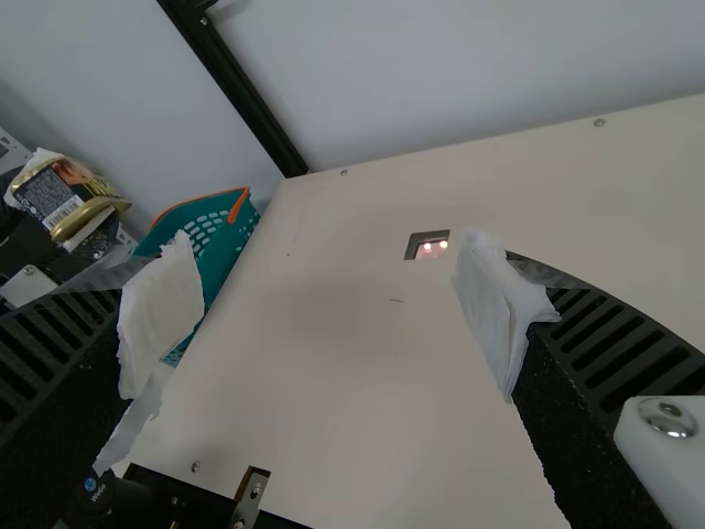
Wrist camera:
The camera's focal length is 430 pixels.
Q: Between the spot at <150, 472> and the teal basket located at <221, 236>, what's the distance?
A: 0.402 m
Q: Length of the straight line joining the spot at <188, 195> and the spot at <171, 492>?
A: 0.846 m
Q: Let me know the depth of the spot at <171, 492>.
A: 0.560 m
Q: camera distance: the spot at <134, 111> less than the teal basket located at <221, 236>?
A: no
Q: distance camera the spot at <561, 84>
A: 0.642 m
Q: What distance is the spot at <209, 27> from the camera at?
A: 0.742 m
